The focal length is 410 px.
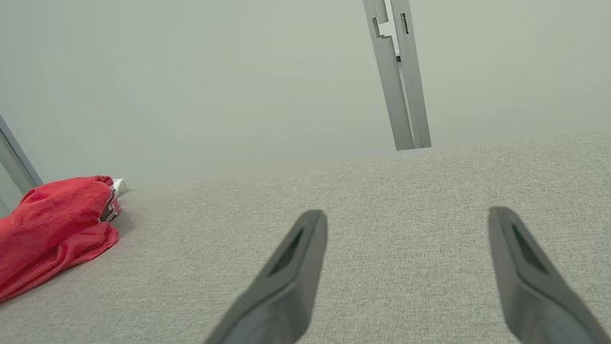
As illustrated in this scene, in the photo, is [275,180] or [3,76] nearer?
[275,180]

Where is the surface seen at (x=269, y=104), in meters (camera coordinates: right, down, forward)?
(-0.068, -0.140, 0.897)

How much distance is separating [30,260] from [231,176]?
229 mm

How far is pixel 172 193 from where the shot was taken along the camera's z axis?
585mm

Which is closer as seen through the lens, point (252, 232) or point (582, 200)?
point (582, 200)

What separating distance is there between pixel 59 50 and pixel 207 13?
15.26 inches

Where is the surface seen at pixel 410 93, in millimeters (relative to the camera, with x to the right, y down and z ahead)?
(202, -150, 770)

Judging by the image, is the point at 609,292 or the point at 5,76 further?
the point at 5,76

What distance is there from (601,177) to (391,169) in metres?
0.211

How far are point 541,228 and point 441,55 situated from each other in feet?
1.672

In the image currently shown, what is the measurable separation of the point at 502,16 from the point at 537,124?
20.6 centimetres

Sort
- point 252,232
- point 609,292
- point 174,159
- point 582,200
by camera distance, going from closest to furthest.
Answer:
1. point 609,292
2. point 582,200
3. point 252,232
4. point 174,159

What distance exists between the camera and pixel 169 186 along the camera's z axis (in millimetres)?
617

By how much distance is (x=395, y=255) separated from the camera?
308mm

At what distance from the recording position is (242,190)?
20.59 inches

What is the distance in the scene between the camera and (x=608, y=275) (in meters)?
0.223

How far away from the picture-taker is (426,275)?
27.8 centimetres

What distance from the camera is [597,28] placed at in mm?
598

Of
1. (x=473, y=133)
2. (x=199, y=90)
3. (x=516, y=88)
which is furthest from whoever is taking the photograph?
(x=199, y=90)

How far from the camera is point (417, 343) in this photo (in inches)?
9.20

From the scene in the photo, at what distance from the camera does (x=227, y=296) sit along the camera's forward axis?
1.095 ft

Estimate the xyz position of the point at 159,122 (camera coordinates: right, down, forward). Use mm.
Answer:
(-320, -110, 1023)

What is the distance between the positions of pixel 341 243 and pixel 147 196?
0.358m
